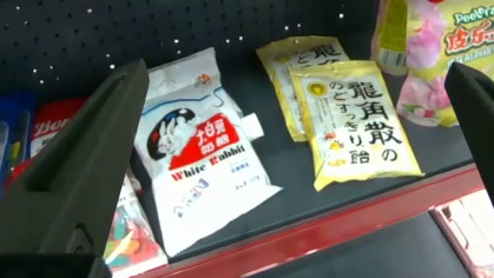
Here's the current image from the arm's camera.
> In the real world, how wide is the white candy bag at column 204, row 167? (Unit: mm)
119 millimetres
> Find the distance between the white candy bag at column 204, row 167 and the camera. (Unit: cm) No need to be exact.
44 centimetres
